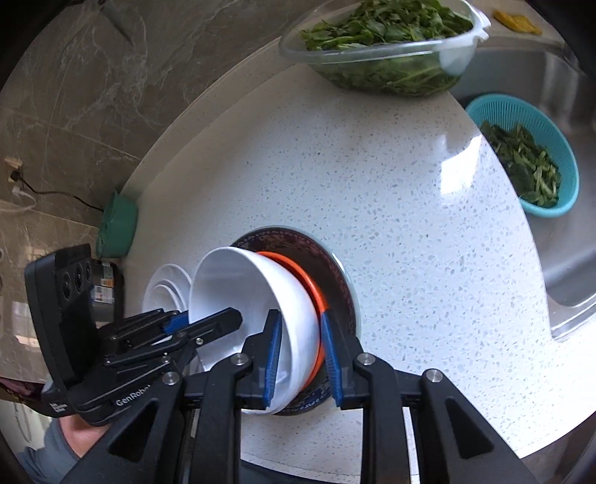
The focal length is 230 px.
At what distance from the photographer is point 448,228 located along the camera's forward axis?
0.15m

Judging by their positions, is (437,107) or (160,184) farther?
(160,184)

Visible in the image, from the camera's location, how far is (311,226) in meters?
0.22

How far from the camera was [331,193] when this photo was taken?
0.21 m

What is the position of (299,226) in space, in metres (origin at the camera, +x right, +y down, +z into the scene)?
(0.001, -0.029, 0.225)

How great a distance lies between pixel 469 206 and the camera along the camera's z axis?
146 millimetres

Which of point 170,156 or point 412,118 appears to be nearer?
point 412,118

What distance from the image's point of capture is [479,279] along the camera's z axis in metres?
0.13

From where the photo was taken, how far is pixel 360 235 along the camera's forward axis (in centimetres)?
19.3

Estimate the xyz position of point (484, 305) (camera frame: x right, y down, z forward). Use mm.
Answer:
(141, 37, 128)

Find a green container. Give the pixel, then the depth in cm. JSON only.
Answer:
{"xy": [116, 227], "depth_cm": 43.2}

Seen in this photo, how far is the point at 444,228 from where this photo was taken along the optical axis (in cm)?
15.6

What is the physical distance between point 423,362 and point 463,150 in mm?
185

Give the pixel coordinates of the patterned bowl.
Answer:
[335,261]

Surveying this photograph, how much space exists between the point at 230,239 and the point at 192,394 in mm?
229

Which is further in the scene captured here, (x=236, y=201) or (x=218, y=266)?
(x=236, y=201)

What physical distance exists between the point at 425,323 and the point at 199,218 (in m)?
0.32

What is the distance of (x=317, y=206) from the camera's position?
22.0 centimetres

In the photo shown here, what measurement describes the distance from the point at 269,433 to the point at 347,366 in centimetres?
20.5

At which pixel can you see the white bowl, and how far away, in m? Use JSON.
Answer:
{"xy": [238, 290], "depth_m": 0.181}
